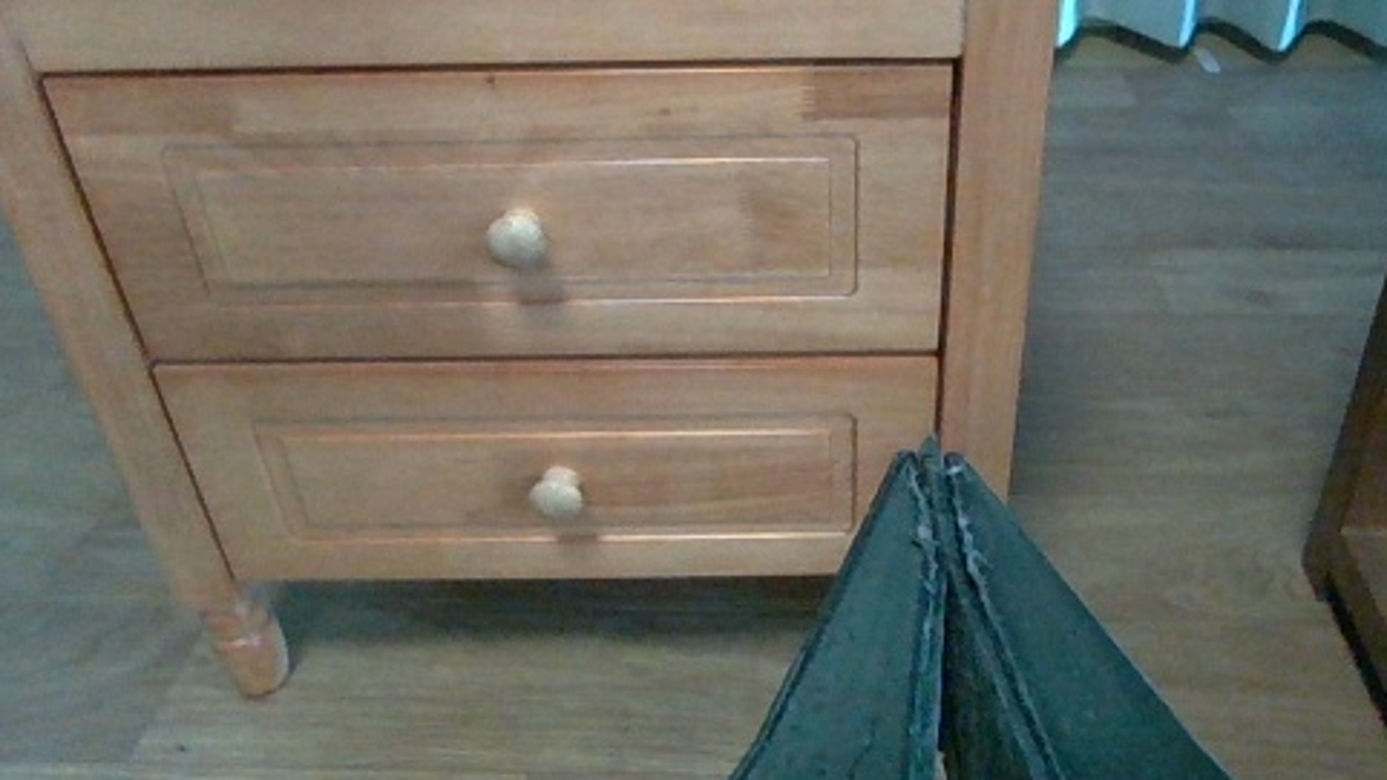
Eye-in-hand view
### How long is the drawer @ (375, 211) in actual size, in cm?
37.0 centimeters or so.

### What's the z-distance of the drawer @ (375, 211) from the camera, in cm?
It's roughly 49.5 centimeters from the lens.

